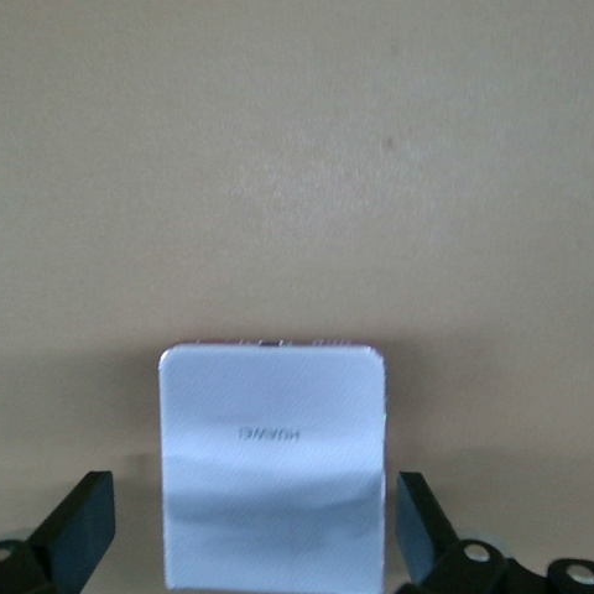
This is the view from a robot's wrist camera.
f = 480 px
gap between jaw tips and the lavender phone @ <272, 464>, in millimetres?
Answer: 14 mm
